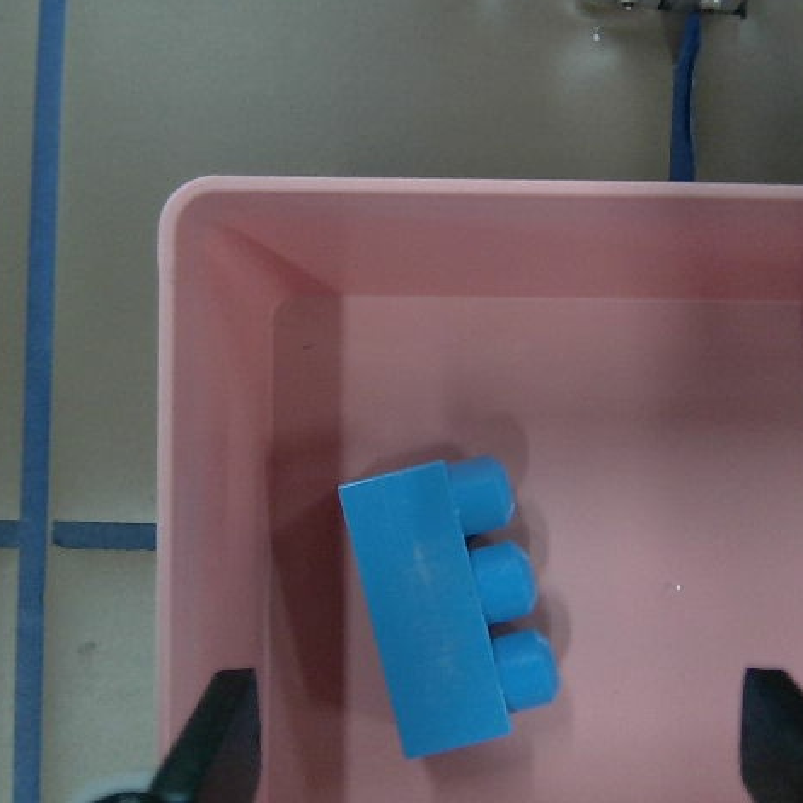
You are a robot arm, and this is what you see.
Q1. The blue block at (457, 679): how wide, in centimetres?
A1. I'd say 5.7 cm.

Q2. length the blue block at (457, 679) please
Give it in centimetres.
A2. 9.6 cm, roughly.

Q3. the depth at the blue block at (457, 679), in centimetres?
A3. 27.3 cm.

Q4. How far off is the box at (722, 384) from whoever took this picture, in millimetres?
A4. It's 305 mm away.

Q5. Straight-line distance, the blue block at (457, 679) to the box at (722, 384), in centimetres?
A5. About 14.7 cm apart.

